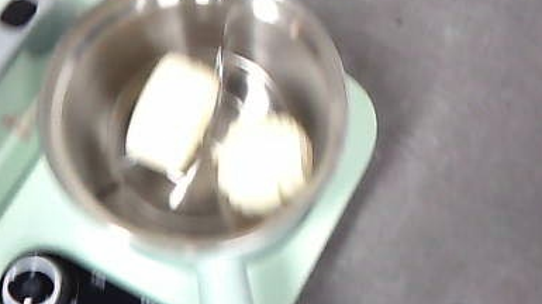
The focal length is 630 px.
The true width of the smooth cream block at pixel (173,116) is 3.9 cm.
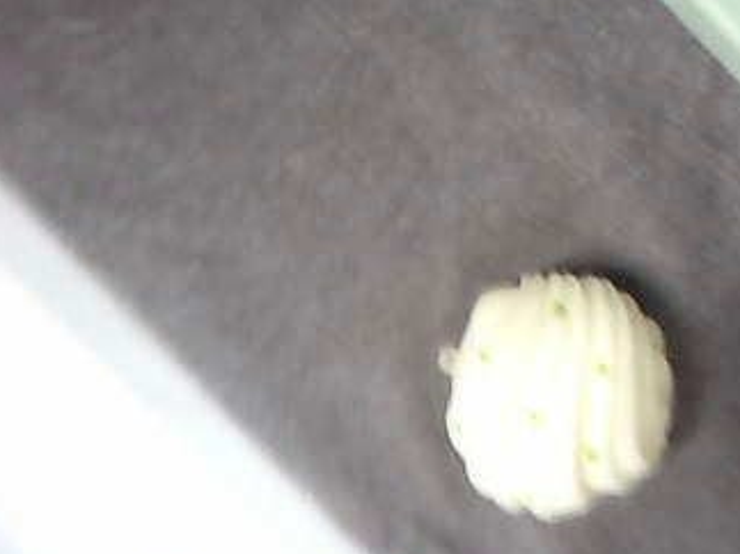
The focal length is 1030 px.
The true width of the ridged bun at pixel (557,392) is 5.4 cm.
